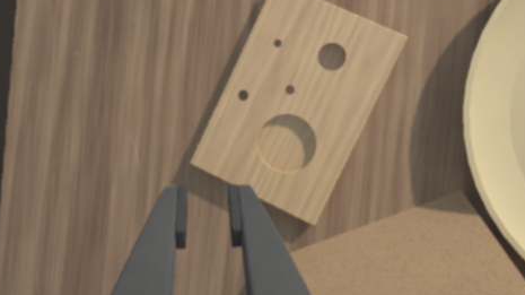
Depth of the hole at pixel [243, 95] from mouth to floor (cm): 0.7
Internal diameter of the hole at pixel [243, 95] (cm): 0.5
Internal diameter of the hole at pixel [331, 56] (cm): 1.4
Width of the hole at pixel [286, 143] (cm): 3.0
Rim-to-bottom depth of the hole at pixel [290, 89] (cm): 0.3
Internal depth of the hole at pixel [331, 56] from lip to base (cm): 0.7
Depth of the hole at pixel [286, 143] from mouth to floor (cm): 0.4
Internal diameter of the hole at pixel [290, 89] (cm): 0.5
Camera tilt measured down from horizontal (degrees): 84
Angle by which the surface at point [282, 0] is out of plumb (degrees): 90
